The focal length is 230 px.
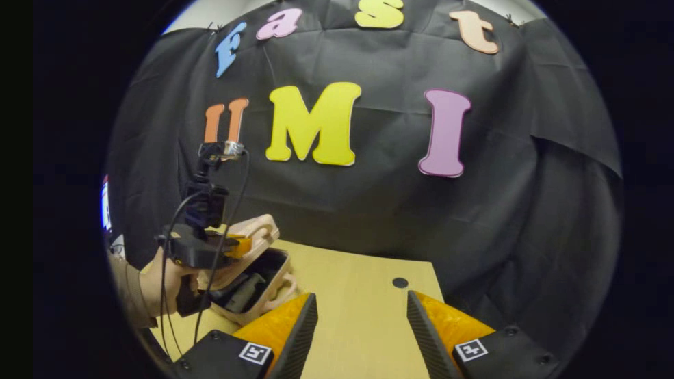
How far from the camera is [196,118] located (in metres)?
0.957

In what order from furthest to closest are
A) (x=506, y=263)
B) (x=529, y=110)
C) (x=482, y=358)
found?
(x=506, y=263)
(x=529, y=110)
(x=482, y=358)

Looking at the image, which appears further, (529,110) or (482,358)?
(529,110)

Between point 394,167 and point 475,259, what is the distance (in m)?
0.567

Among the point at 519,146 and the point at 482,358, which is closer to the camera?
the point at 482,358

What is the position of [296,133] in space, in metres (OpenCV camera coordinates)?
(-0.146, -0.232, 0.786)

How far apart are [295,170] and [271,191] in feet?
0.459

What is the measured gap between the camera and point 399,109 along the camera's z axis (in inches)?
27.24

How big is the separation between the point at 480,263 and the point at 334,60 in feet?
3.579

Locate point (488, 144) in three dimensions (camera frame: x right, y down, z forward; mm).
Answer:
(537, -212, 674)

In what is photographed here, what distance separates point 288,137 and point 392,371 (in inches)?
34.42

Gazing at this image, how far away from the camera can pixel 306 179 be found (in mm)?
816

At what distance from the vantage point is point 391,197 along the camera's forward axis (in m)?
0.762

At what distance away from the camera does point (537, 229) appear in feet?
2.179

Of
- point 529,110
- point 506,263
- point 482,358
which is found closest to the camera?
point 482,358

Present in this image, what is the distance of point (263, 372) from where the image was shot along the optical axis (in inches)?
2.09

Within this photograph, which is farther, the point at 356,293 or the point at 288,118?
the point at 288,118

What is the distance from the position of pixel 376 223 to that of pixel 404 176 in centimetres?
21.9

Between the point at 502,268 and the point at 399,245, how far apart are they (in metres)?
0.548

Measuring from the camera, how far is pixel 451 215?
749 mm

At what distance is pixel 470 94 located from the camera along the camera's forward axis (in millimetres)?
630

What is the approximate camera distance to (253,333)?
8.4 centimetres

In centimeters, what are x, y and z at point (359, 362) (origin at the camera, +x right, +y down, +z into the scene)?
(4.0, 42.9, 35.5)
